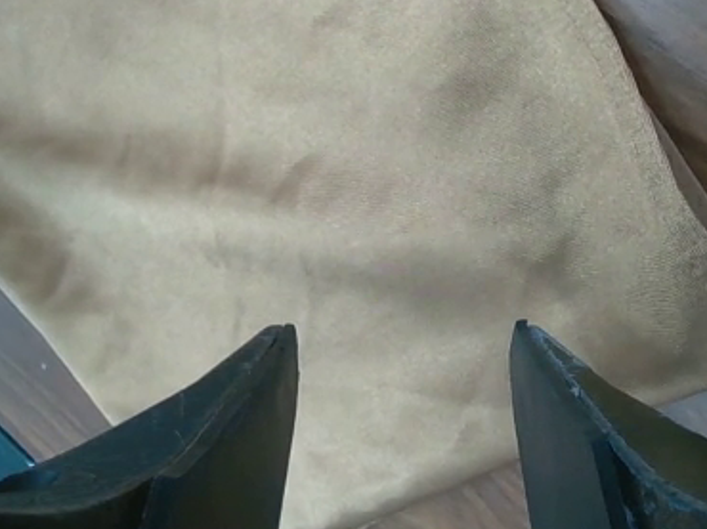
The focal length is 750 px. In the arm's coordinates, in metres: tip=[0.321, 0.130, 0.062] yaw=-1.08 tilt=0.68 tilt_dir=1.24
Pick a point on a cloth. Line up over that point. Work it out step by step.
Cloth: at (247, 56)
Spot straight below the gripper: (503, 248)
Gap right in the image ≈ -0.078 m
Gap up in the image ≈ 0.042 m
Image right, in the arm's axes = (cos(yaw), sin(yaw)) = (cos(-1.08), sin(-1.08)) = (0.471, -0.882)
Image up, in the arm's axes = (-sin(yaw), cos(yaw)) = (0.882, 0.471)
Move = gap right × image right + gap up × image up = -0.078 × (0.471, -0.882) + 0.042 × (0.882, 0.471) = (0.000, 0.089) m
Target = tip + move = (0.321, 0.130) + (0.000, 0.089) = (0.321, 0.219) m
Distance to move = √(0.000² + 0.089²) = 0.089 m
Lined up already (within 0.02 m)? 0.089 ≥ 0.02, so no
